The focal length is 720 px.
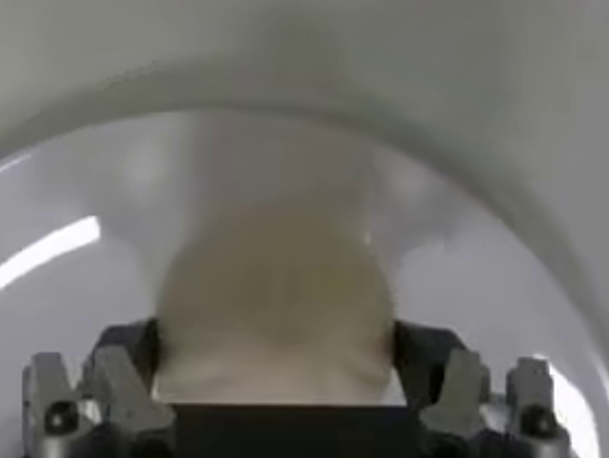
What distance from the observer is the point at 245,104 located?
11.19 inches

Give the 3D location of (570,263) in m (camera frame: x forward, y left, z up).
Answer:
(0.312, -0.110, -0.013)

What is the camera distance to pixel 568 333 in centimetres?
29.6

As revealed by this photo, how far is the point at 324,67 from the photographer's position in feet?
0.954

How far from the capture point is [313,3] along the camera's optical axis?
0.289 metres

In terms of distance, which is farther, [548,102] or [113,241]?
[548,102]

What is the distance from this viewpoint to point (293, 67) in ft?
0.946

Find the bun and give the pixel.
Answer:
(275, 315)

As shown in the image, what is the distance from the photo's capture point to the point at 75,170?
0.817 feet

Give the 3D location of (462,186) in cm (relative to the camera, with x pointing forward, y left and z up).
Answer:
(30.0, -6.4, 1.8)

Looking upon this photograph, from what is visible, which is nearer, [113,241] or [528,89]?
[113,241]

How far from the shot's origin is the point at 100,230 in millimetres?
258

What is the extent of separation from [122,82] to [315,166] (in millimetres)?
83

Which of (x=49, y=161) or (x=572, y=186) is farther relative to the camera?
(x=572, y=186)

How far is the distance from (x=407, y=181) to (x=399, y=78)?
0.156 ft

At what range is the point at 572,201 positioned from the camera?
1.025ft

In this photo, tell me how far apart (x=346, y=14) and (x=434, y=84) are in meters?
0.047

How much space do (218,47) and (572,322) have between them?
178mm
